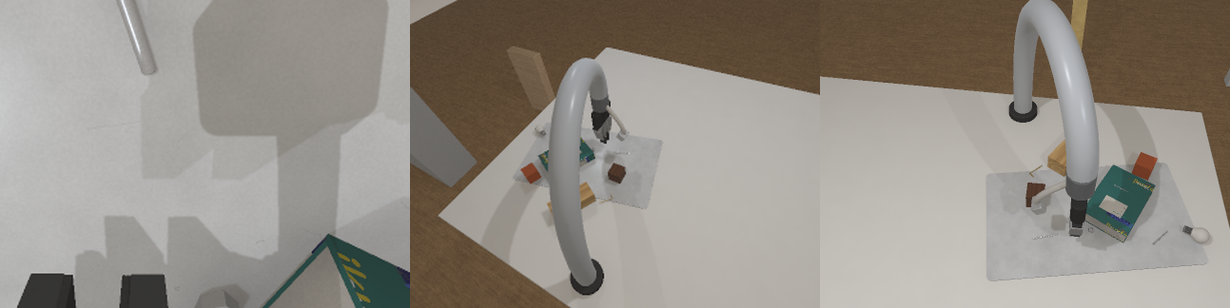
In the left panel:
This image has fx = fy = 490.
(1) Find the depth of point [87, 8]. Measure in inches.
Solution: Estimated at 4.2 in.
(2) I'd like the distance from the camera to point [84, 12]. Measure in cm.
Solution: It's about 10.7 cm away.
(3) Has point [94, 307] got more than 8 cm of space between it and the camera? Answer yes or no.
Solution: yes
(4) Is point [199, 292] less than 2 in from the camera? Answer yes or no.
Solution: no
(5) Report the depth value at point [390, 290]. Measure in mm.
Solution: I'd say 136 mm.
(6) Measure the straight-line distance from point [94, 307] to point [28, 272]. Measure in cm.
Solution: It comes to 2.4 cm.
